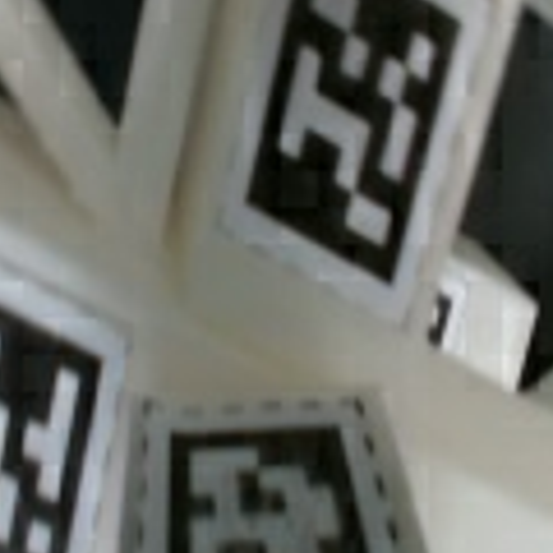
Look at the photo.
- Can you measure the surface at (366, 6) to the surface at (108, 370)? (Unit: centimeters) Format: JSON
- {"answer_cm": 4.2}
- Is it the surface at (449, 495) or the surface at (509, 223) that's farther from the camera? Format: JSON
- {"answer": "surface at (509, 223)"}
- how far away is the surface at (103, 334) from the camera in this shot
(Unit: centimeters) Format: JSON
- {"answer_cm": 9.2}
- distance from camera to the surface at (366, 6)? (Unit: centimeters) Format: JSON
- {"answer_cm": 9.0}
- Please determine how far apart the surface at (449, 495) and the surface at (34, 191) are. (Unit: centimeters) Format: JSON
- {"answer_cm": 6.2}
